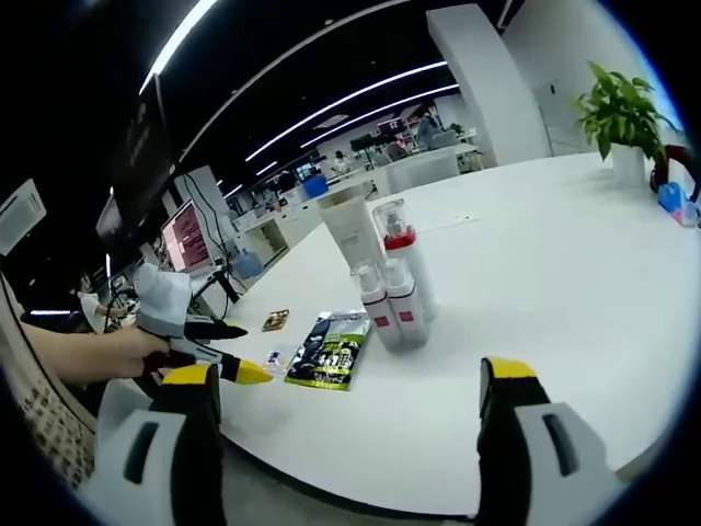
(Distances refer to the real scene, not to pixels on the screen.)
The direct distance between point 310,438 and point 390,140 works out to 522.0 cm.
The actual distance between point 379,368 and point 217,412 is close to 22.3 cm.
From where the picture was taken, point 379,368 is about 26.4 cm away.
